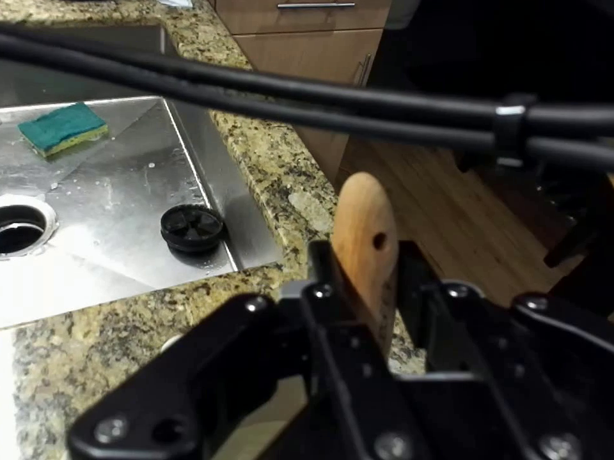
### depth from camera for the surface at (536, 375)
[1] 0.023 m
[2] 0.191 m
[3] 0.047 m
[4] 0.094 m
[4]

### Do you think the surface at (183, 228) or the handle at (364, 230) is closer to the camera?
[1] the handle at (364, 230)
[2] the surface at (183, 228)
[1]

### Am I right that the surface at (543, 270) is closer to the camera than the surface at (103, 22), or not?
[1] No
[2] Yes
[1]

### how far apart the surface at (183, 228) and the surface at (463, 222)
[1] 1.453 m
[2] 0.664 m
[1]

### Please report the distance between the lens and the surface at (109, 342).
[1] 0.779 m
[2] 0.364 m
[3] 1.667 m
[2]

### Taking 1 m as the threshold, is the surface at (463, 222) beyond it from the camera?
[1] Yes
[2] No
[1]

### Work out how far the handle at (364, 230) is from the surface at (103, 22).
[1] 0.726 m
[2] 1.513 m
[3] 6.575 m
[4] 3.154 m
[1]

### Say the depth of the surface at (287, 322).
[1] 0.211 m
[2] 0.129 m
[2]

